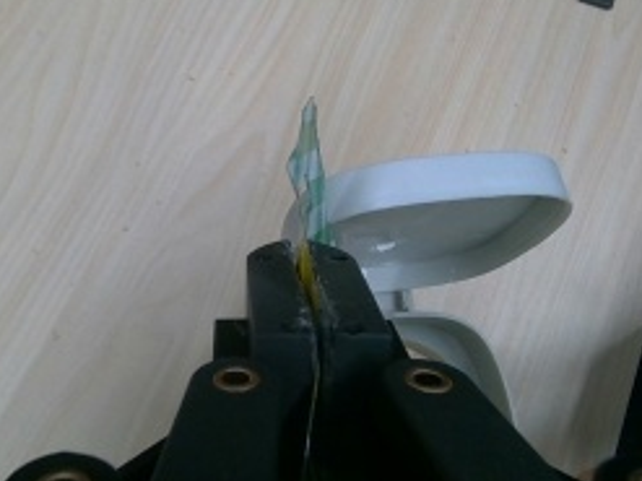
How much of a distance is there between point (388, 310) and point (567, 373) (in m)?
0.16

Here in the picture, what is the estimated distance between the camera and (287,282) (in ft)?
0.32

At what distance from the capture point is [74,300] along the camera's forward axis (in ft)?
0.93

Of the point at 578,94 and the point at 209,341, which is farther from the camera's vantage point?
the point at 578,94

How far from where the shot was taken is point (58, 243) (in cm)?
29.2

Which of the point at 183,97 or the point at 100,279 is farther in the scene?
the point at 183,97

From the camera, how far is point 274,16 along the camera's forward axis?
35.3 cm

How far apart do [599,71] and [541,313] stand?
161 millimetres

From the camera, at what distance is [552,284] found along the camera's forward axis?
32.8 centimetres

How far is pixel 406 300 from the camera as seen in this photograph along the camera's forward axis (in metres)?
0.21

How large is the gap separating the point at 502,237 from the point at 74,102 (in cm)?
25.4

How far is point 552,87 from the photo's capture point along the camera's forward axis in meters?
0.37

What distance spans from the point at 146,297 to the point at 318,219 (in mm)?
199

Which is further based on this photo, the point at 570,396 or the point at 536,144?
the point at 536,144

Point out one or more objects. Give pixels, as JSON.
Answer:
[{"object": "bowl", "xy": [437, 206]}]

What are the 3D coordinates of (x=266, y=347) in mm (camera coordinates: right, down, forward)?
(-8, 15, 80)

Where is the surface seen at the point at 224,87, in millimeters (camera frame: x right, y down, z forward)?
(-58, -91, 334)

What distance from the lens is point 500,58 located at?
0.37 meters
